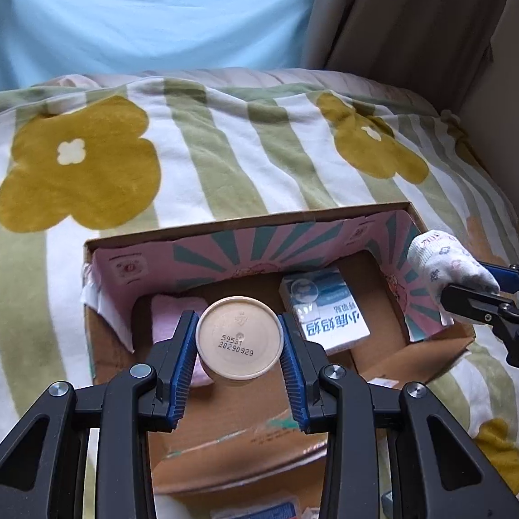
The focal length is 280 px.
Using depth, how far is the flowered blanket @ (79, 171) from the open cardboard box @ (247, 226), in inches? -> 10 in
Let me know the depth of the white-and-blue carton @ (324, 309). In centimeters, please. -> 26 cm
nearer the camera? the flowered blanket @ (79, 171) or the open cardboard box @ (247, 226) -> the open cardboard box
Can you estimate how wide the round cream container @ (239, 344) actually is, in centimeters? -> 3 cm
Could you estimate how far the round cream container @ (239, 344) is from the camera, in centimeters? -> 10 cm
